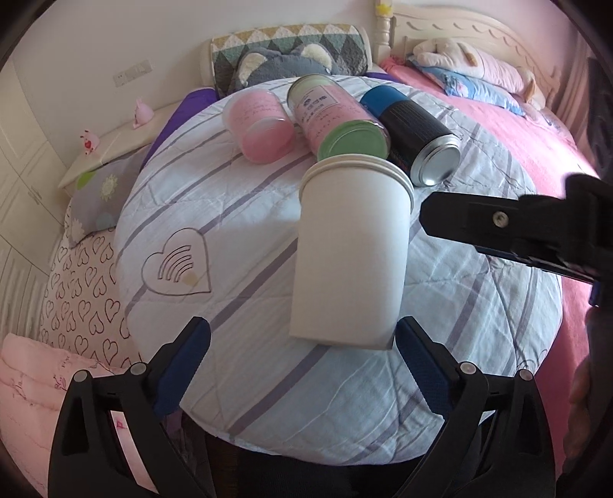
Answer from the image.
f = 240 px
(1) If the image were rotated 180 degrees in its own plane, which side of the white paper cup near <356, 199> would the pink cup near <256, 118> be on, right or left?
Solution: right
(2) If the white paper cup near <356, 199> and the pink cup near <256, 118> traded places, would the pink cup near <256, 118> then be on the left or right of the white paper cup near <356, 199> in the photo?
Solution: right
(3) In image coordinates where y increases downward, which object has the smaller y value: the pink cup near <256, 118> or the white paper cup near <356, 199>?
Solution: the pink cup
